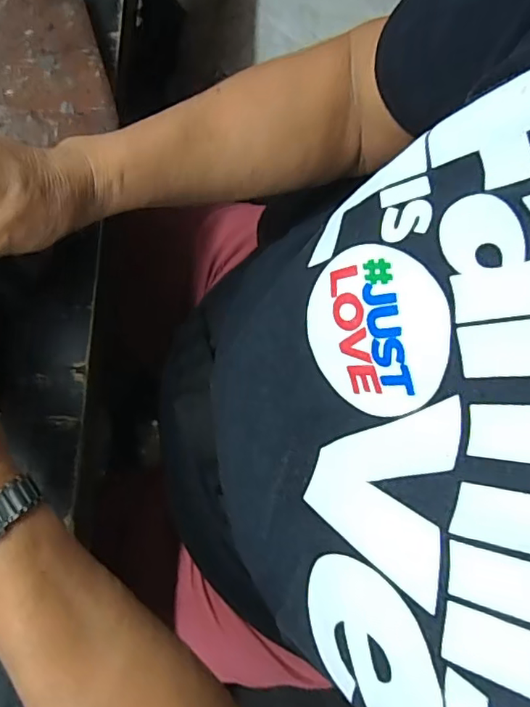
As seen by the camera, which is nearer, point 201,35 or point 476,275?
point 476,275

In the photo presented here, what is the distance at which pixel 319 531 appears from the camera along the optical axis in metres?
0.23

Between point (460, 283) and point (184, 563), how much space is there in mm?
332

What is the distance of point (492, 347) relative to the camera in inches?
7.93

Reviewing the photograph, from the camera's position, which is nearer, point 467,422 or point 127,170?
point 467,422

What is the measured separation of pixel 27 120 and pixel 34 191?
0.13 metres

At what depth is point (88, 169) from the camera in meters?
0.27

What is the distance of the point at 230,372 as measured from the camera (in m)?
0.31

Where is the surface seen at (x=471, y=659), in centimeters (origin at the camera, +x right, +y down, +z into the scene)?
(5.6, 8.9, 18.1)

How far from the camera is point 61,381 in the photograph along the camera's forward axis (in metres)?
0.33

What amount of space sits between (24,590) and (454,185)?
0.24m

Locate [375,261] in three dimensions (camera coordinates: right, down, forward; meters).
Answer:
(0.040, -0.039, 0.228)

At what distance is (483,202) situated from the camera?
0.647 feet

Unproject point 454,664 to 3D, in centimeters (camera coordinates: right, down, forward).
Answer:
(5.2, 9.2, 18.3)

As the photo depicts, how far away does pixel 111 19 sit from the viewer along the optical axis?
371mm

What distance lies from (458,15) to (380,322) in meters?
0.14

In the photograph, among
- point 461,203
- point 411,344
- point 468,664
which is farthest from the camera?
point 411,344

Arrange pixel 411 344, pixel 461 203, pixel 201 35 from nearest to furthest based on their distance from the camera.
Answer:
pixel 461 203
pixel 411 344
pixel 201 35

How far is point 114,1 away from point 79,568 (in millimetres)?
401

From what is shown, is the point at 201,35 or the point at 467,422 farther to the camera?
the point at 201,35

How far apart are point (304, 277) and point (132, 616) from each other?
184 mm

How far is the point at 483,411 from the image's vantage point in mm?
205

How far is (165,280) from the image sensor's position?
1.559ft
